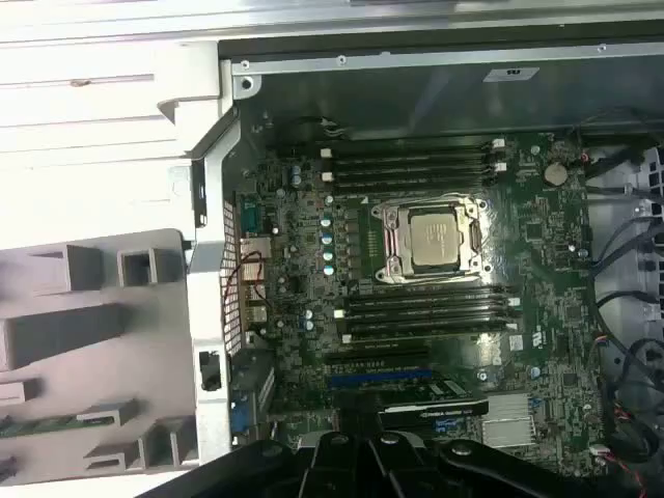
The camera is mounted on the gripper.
What's the distance from my viewpoint to the point at (162, 127)?
0.378 metres.
What's the distance from my viewpoint to the point at (393, 196)?
0.360 metres.
What's the distance from my viewpoint to the point at (405, 198)?
0.360 metres.
What's the distance from my viewpoint to the point at (329, 229)?
0.357 metres.
What's the distance from my viewpoint to the point at (384, 18)?
0.380 metres.
What's the distance from my viewpoint to the point at (36, 43)?
0.380 metres.
